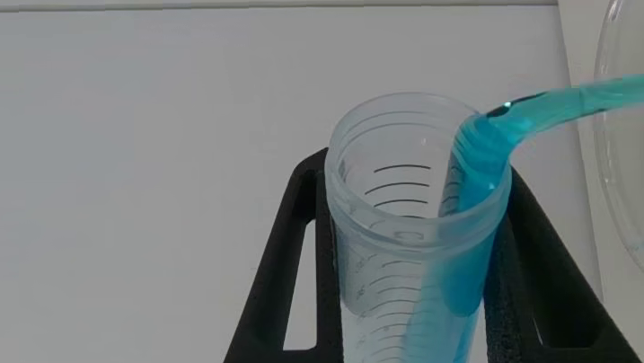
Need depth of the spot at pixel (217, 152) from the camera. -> I'd estimate 14.9 inches.
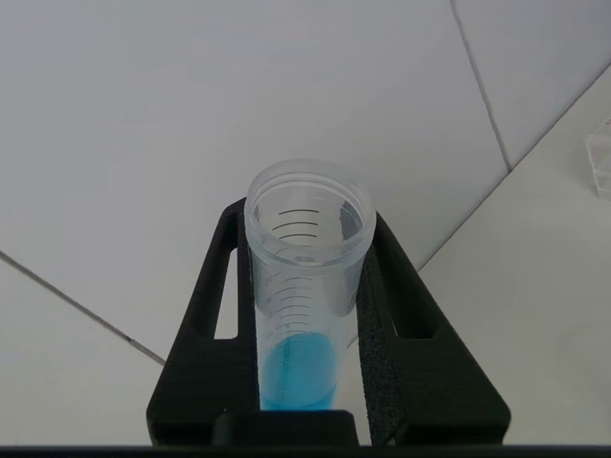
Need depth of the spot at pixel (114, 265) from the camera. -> I'd estimate 11.3 inches.
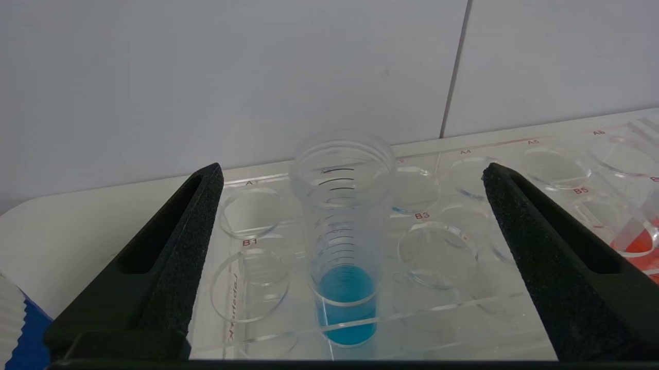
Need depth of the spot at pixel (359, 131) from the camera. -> I'd estimate 10.8 inches.
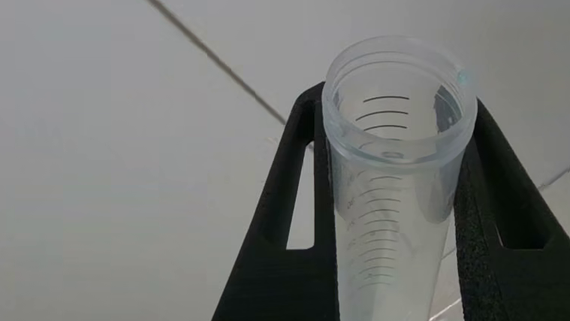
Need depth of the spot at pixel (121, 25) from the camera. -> I'd estimate 12.8 inches.
